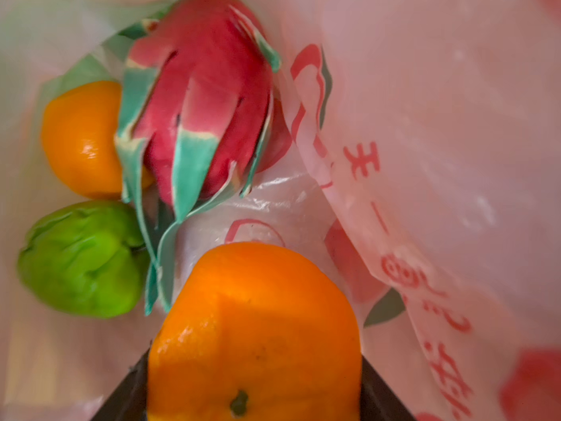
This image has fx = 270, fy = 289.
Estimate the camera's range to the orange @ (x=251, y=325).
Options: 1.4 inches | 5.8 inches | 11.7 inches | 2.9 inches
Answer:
2.9 inches
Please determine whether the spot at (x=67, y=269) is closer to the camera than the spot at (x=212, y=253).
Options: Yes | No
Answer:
No
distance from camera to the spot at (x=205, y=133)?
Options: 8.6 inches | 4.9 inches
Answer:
4.9 inches
